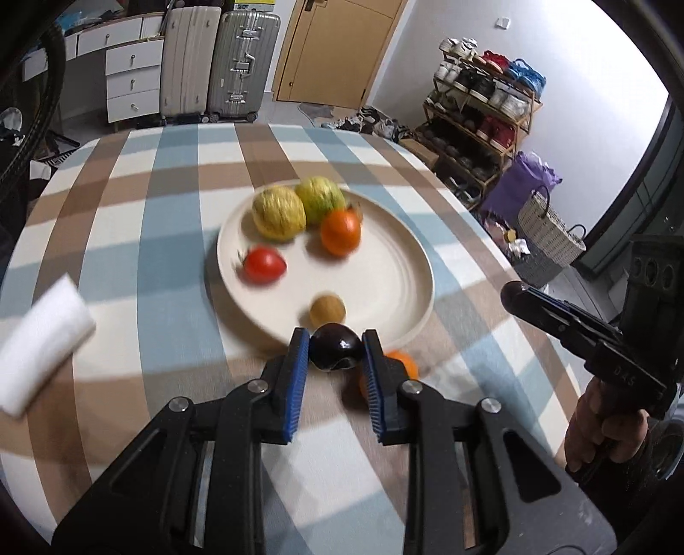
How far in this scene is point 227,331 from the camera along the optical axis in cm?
19.5

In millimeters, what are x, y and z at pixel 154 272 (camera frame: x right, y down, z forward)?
(-168, 3, 203)

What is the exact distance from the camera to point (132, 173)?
0.27 metres

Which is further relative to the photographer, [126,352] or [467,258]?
[467,258]

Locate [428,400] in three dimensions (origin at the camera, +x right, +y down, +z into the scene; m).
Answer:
(0.027, 0.038, 0.065)

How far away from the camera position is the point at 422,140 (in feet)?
5.54

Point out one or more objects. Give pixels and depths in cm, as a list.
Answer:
- orange fruit (340, 231): 25.2 cm
- red tomato (263, 264): 21.4 cm
- dark purple fruit (336, 351): 12.0 cm
- small brown fruit (327, 310): 20.2 cm
- shoe rack (483, 116): 129.1 cm
- cream plate (397, 273): 28.6 cm

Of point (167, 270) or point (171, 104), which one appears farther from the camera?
point (171, 104)

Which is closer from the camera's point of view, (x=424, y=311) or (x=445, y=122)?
(x=424, y=311)

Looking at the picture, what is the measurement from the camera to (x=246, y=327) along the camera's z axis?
0.20 meters

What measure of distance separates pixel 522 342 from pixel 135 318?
0.45 metres

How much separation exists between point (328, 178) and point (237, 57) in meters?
1.48

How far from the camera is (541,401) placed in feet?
0.76

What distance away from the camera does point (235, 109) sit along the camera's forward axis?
1435 millimetres

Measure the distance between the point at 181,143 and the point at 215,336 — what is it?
34.2 cm

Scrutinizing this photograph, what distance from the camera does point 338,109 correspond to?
2293 mm

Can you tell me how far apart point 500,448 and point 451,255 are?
1.128 feet

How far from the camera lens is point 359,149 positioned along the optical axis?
49.3cm
